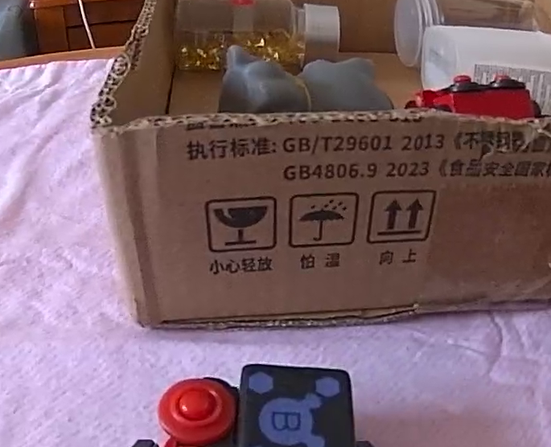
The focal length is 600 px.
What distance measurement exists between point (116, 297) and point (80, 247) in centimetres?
3.6

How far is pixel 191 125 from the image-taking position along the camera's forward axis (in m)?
0.15

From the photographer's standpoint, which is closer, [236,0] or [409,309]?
[409,309]

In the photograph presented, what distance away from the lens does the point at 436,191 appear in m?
0.18

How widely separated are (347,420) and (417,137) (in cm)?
8.0

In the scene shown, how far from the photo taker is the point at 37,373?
0.602ft

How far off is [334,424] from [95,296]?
115 millimetres

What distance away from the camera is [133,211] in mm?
169

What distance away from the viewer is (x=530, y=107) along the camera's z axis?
0.23 meters

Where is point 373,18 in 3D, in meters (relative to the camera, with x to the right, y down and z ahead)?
(0.066, -0.141, 0.387)

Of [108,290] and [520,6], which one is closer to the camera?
[108,290]

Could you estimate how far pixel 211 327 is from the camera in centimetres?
20.0

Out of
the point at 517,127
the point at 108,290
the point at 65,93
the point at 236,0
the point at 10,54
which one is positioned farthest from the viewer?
the point at 10,54

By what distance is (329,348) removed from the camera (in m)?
0.20

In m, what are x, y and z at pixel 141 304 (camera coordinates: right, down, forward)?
(-0.043, 0.026, 0.190)

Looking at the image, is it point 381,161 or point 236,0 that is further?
point 236,0

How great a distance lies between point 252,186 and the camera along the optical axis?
169 millimetres

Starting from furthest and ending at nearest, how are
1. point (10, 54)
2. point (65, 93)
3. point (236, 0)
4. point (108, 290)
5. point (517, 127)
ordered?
point (10, 54) > point (65, 93) > point (236, 0) > point (108, 290) > point (517, 127)

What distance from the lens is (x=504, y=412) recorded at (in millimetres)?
177

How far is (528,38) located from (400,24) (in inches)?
3.91

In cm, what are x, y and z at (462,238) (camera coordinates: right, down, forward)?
(6.0, 0.4, 18.8)

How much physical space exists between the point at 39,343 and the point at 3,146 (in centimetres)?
15.9

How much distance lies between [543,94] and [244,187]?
200 mm
